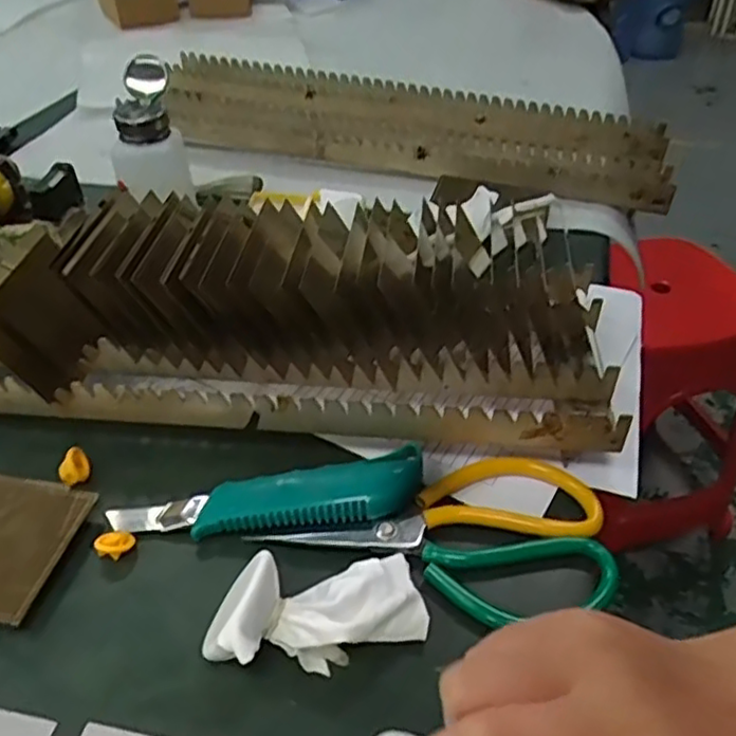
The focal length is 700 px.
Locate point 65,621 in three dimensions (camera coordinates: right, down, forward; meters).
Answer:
(-0.153, 0.128, 0.354)

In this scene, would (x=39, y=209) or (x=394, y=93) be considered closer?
(x=39, y=209)

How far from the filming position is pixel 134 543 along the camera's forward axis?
382mm

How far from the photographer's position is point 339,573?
0.365 meters

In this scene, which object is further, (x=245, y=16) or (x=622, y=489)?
(x=245, y=16)

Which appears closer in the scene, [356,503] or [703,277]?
[356,503]

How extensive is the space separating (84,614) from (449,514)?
19.8cm

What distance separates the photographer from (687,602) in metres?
1.103

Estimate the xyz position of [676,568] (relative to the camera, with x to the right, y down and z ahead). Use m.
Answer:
(0.513, 0.334, 1.166)

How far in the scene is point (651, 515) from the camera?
3.786 ft

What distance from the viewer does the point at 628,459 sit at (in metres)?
0.409

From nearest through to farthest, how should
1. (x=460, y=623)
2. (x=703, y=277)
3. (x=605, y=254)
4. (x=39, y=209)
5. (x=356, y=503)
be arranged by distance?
(x=460, y=623)
(x=356, y=503)
(x=39, y=209)
(x=605, y=254)
(x=703, y=277)

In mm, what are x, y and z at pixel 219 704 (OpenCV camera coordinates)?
(-68, 154, 319)

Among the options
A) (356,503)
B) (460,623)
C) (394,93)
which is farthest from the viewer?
(394,93)

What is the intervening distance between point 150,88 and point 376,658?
431 millimetres

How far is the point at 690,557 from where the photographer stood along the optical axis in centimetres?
116.8

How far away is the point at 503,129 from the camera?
706 millimetres

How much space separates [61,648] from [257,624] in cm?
10.7

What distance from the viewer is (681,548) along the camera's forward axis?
3.836 ft

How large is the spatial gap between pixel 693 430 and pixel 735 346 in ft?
1.399

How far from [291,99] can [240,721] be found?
2.054ft

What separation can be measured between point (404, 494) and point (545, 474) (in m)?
0.085

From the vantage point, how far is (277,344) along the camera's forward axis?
1.346ft
